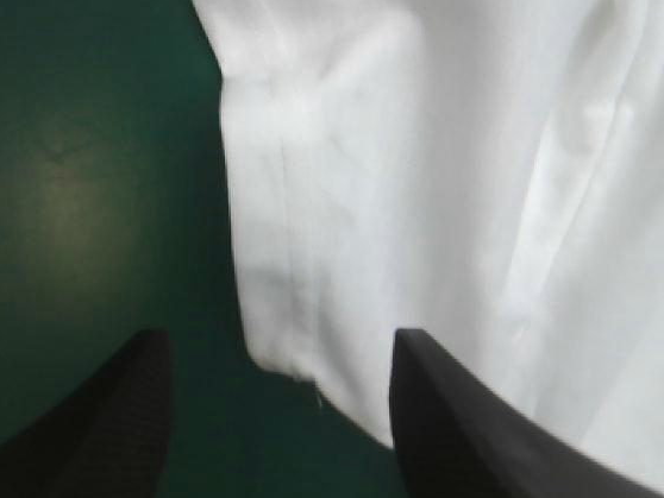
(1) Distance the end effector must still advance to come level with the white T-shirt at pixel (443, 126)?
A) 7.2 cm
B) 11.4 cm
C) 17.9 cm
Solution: A)
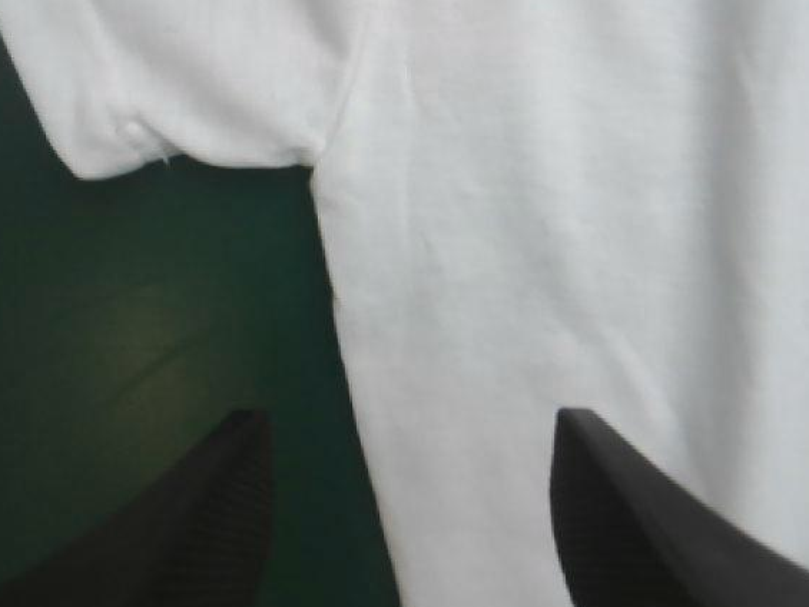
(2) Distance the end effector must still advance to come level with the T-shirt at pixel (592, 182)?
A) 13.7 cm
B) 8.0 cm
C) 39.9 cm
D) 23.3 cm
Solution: B)
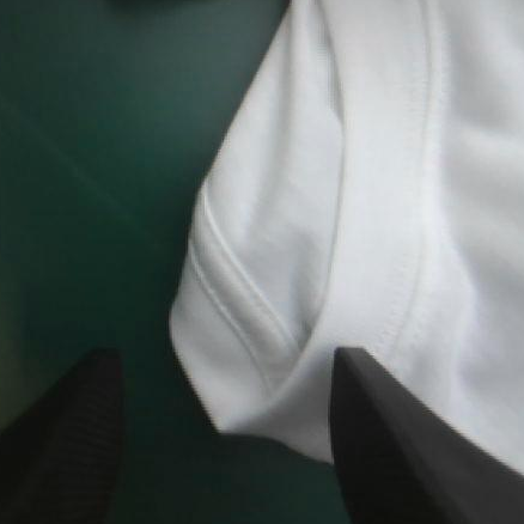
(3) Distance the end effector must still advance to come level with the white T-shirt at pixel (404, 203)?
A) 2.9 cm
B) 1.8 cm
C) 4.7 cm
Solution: A)
